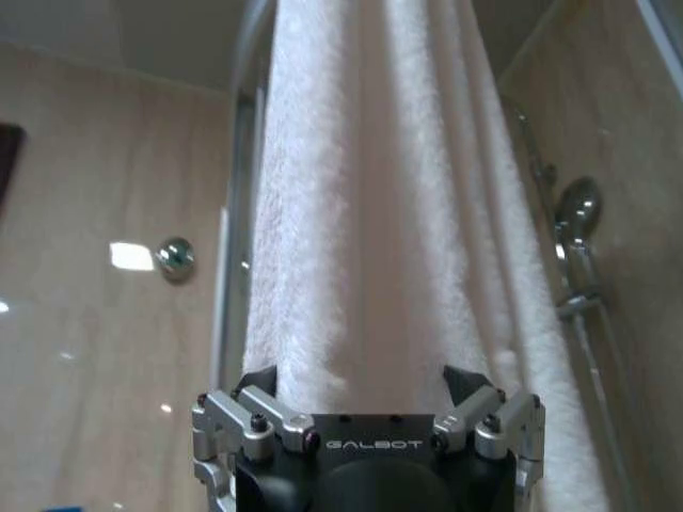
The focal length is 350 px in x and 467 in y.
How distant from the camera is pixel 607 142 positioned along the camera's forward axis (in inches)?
33.63

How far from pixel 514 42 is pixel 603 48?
10.86 inches

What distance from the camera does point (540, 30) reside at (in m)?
1.051

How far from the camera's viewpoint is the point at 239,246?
1.878ft

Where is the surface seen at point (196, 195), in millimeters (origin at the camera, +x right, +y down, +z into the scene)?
(-434, -146, 1008)

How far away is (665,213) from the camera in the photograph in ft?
2.413

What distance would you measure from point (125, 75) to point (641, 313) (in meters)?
1.458

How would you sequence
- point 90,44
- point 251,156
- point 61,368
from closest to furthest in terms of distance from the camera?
point 251,156, point 61,368, point 90,44

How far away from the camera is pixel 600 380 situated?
814 mm

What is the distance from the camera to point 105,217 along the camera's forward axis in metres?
0.910

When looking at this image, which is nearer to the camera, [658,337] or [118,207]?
[658,337]

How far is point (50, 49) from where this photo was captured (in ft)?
3.281

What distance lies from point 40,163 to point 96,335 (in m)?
0.395

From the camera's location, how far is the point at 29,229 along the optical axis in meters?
0.848

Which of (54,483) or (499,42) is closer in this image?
(54,483)

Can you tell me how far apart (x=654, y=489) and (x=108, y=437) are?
1170mm

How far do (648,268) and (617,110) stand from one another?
0.298 m

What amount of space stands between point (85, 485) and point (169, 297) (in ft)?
1.136

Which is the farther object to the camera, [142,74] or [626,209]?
[142,74]

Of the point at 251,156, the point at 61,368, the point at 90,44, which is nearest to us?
the point at 251,156

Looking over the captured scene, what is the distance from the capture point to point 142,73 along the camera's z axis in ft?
3.504

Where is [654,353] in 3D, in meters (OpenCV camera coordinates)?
(0.654, 0.145, 0.734)

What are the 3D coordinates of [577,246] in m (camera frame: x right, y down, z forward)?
(0.591, -0.030, 0.881)
